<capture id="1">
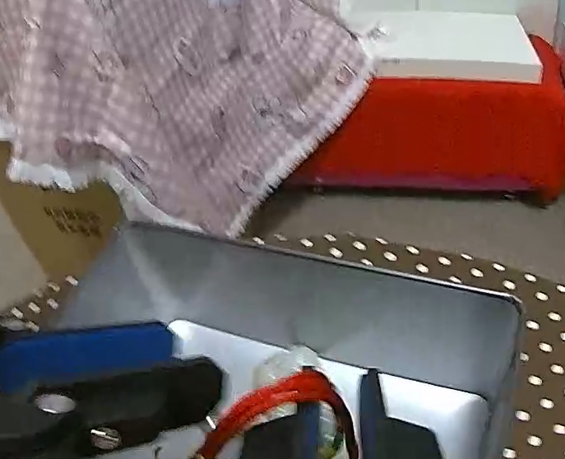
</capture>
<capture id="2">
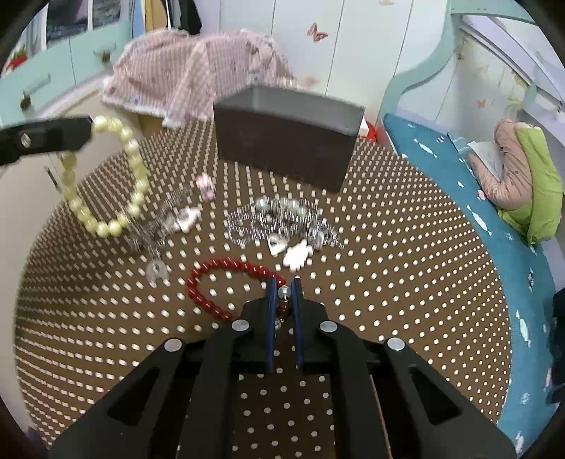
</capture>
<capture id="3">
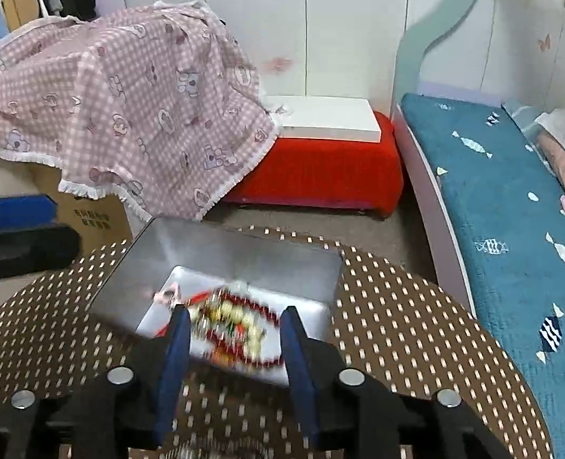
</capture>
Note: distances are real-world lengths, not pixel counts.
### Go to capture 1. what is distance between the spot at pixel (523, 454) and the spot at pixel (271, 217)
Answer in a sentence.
Between the spot at pixel (523, 454) and the spot at pixel (271, 217), the distance is 45.1 inches.

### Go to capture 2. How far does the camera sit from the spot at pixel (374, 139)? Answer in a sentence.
Measured from the camera, the spot at pixel (374, 139) is 42.8 inches away.

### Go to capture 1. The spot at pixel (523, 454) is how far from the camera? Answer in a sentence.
The spot at pixel (523, 454) is at a depth of 6.3 inches.

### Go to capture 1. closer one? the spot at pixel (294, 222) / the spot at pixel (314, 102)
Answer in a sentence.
Of the spot at pixel (294, 222) and the spot at pixel (314, 102), the lower depth value goes to the spot at pixel (314, 102).

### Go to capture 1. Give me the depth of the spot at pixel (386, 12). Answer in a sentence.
The spot at pixel (386, 12) has a depth from the camera of 48.1 inches.

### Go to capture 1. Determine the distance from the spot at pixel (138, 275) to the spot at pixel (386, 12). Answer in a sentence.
The distance from the spot at pixel (138, 275) to the spot at pixel (386, 12) is 48.4 inches.

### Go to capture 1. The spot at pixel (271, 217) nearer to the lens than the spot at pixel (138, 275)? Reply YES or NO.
NO

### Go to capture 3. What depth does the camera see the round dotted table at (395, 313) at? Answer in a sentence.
Relative to the camera, the round dotted table at (395, 313) sits at a depth of 9.9 inches.

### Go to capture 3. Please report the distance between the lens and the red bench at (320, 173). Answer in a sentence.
Along the camera's viewing axis, the red bench at (320, 173) is 47.0 inches out.

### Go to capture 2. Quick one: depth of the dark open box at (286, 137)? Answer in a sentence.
The dark open box at (286, 137) lies at roughly 7.2 inches from the camera.

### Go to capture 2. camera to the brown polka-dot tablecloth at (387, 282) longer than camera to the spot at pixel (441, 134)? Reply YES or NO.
NO

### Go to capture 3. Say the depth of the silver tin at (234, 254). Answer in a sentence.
The silver tin at (234, 254) is at a depth of 9.5 inches.

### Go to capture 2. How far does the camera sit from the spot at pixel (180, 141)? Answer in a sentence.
Along the camera's viewing axis, the spot at pixel (180, 141) is 10.3 inches out.

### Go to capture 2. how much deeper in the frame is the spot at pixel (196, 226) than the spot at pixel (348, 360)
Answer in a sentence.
How much farther the spot at pixel (196, 226) is than the spot at pixel (348, 360) from the camera: 4.5 inches.

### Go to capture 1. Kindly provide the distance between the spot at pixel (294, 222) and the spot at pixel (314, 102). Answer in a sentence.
The estimated distance from the spot at pixel (314, 102) to the spot at pixel (294, 222) is 13.0 inches.

